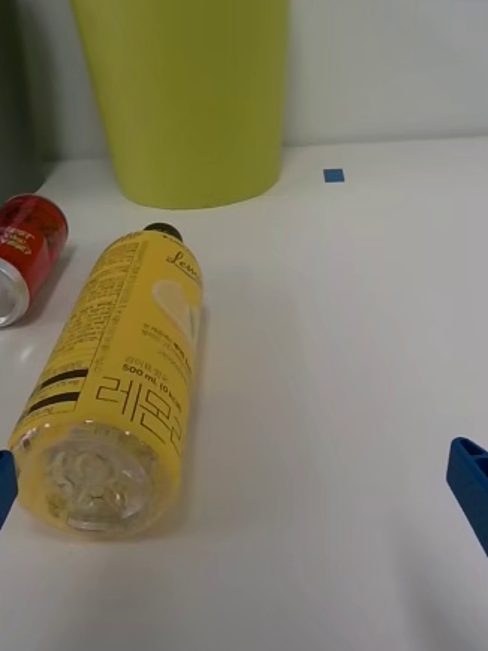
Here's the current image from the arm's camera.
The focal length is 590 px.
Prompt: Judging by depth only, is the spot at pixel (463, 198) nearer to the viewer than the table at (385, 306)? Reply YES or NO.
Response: NO

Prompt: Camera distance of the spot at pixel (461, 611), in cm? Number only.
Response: 20.4

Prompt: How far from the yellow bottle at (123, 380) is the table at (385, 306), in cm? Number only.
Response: 20.3

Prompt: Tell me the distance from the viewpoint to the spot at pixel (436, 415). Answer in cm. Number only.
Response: 28.4

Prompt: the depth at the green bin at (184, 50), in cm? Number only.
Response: 43.5

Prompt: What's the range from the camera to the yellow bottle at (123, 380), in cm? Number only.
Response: 21.5

